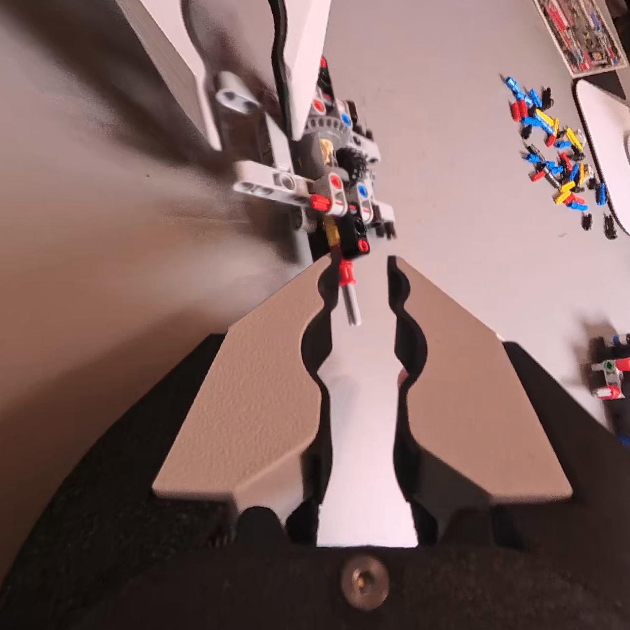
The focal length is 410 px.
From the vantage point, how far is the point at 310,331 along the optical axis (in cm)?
10.0

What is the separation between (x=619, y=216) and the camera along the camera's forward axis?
1.080 ft

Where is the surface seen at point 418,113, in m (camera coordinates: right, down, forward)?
(0.065, -0.122, 0.234)

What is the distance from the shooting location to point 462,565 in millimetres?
50

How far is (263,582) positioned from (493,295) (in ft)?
0.695

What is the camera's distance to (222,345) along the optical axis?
0.316ft

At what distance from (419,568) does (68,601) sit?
4.4 centimetres

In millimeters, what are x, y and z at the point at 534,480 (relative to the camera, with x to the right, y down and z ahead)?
(36, 26, 62)

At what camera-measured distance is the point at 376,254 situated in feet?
0.631

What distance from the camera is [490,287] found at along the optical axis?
22.6 centimetres

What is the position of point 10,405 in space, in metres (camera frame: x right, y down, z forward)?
(-0.078, 0.023, 0.121)

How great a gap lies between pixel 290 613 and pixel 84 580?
2.9 cm

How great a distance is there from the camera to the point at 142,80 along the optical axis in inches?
6.30

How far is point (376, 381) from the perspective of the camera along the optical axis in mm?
175

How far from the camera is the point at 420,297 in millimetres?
106
